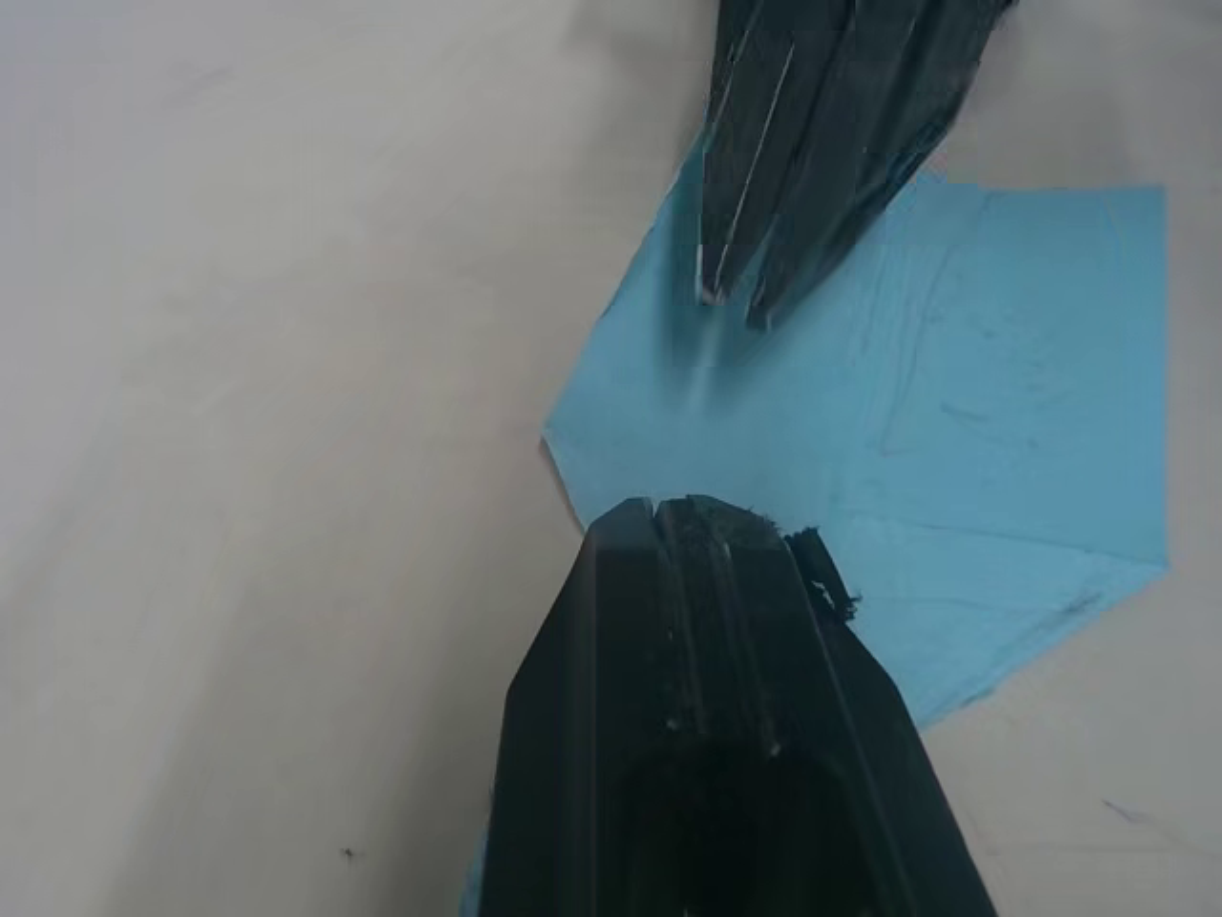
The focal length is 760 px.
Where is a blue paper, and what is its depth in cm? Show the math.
Location: (951, 411)
Endpoints: (551, 420), (1162, 466)
Size in pixels = sqrt((1162 - 551)**2 + (466 - 420)**2) = 613 px
Real size ~ 8.5 cm
Depth = focal length * real size / size in pixels = 760 * 8.5 / 613 = 10.5 cm
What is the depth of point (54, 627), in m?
0.11
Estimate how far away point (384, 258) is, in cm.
13.6
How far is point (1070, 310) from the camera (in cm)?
11.2
